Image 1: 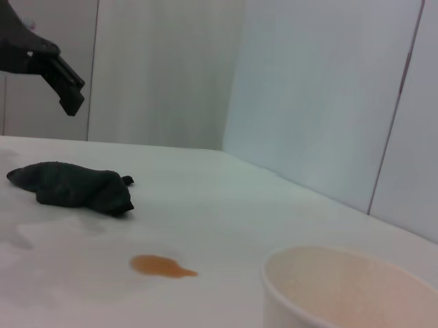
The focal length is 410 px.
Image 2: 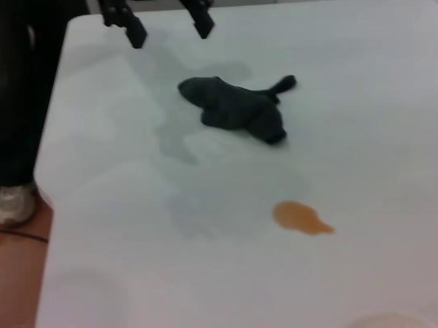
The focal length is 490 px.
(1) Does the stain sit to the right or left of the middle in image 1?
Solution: left
